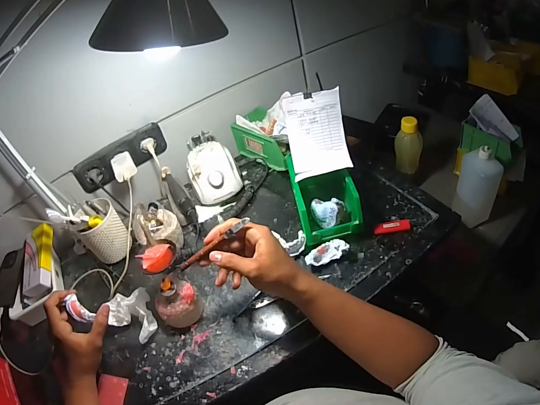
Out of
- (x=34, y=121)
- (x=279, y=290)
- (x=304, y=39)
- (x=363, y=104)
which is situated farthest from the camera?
(x=363, y=104)

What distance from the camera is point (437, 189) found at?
32.14 inches

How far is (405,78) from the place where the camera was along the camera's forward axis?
1.061 metres

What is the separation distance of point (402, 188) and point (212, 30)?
0.477 m

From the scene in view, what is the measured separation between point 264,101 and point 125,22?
0.527m

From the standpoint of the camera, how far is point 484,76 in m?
0.764

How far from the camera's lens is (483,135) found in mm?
702

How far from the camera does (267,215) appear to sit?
0.654 m

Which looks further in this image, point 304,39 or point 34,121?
point 304,39

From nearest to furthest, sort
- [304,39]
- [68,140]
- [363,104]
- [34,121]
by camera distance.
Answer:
[34,121] < [68,140] < [304,39] < [363,104]

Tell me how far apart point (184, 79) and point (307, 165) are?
328mm

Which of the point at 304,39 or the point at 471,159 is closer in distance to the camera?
the point at 471,159

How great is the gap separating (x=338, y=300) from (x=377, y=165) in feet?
1.260

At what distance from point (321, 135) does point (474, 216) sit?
0.428 meters

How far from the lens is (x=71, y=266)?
0.660 metres

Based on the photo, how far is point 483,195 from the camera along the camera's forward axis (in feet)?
2.088

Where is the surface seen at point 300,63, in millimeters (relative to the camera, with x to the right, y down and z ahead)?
(81, -359, 815)

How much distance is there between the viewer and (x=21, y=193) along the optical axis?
0.584 m

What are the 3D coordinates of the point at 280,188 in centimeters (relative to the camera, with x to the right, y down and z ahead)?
(2.5, -3.1, 76.3)

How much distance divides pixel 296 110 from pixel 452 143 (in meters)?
0.638

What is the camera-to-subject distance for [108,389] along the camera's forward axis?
43.5 cm

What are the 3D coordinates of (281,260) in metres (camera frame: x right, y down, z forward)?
(0.015, 0.076, 0.432)

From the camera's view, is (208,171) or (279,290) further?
(208,171)
